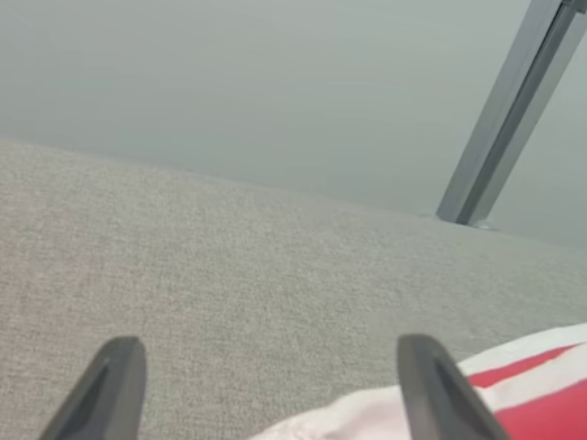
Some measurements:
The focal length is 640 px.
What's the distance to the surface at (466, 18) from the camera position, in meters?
0.621 meters

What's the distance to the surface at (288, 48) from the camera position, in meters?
0.615 meters

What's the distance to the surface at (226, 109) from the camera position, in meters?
0.635 meters

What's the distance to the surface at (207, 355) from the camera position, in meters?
0.210 meters

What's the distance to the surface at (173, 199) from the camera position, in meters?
0.321 meters

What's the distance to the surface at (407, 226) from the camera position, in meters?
0.368 meters

